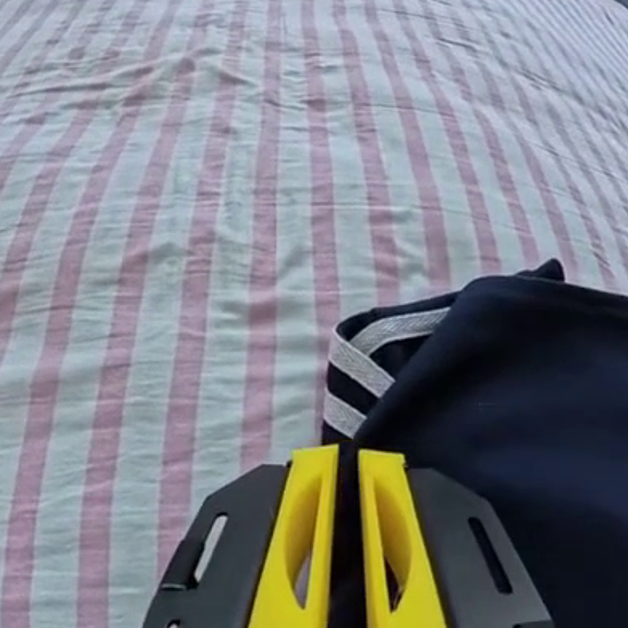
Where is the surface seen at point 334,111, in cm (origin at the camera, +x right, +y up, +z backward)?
(1.8, 19.3, -42.0)

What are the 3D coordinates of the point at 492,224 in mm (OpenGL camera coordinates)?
(144, 80, -364)

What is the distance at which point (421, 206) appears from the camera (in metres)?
0.358

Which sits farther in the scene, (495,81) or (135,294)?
(495,81)

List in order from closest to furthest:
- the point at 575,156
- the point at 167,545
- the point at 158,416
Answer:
1. the point at 167,545
2. the point at 158,416
3. the point at 575,156

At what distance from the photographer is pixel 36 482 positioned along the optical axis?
20.7cm

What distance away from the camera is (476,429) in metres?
0.236

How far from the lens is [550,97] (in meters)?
0.550

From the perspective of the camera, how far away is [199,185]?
339 mm

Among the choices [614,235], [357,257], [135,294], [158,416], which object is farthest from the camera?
[614,235]

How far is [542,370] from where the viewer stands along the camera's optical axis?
0.274 m

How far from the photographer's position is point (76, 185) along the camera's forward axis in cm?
32.2

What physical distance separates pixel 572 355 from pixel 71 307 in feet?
1.095

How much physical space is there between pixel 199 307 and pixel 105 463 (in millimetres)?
110

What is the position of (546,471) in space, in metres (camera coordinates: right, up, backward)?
(0.139, -0.086, -0.233)

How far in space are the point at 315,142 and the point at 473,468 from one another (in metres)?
0.295

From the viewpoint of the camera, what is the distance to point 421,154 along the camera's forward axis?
1.305 ft

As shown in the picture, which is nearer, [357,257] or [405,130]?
[357,257]

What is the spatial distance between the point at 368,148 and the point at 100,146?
221 millimetres

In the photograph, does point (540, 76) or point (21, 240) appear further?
point (540, 76)

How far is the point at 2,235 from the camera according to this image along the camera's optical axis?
288 millimetres

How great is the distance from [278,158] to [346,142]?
65 millimetres

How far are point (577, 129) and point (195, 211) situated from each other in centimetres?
49.1
